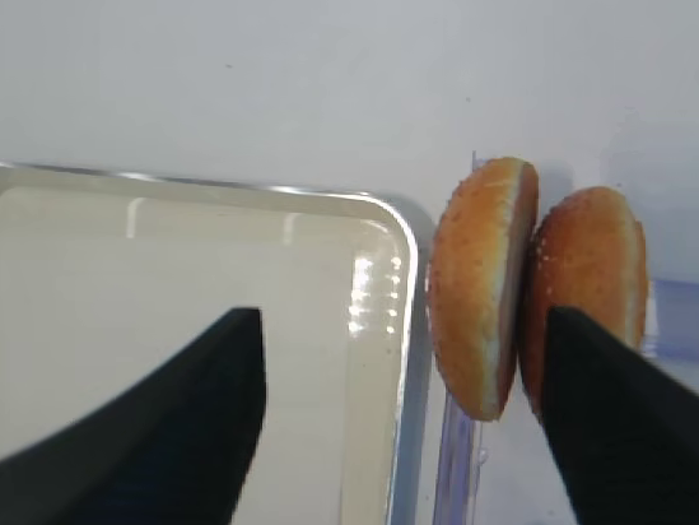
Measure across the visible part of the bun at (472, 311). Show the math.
Real size ≈ 8.2 cm
Opposite edges: (460, 405), (494, 159)
Apparent size = sqrt((494 - 460)^2 + (405 - 159)^2) = 248 px
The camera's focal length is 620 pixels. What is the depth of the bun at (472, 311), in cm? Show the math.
Distance from the camera = focal length * real size / apparent size = 620 * 8.2 / 248 = 20.5 cm
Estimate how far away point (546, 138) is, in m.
0.290
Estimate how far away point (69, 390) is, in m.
0.323
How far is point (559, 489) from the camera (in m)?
0.279
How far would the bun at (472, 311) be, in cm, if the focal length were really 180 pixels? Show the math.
Distance from the camera = focal length * real size / apparent size = 180 * 8.2 / 248 = 6.0 cm
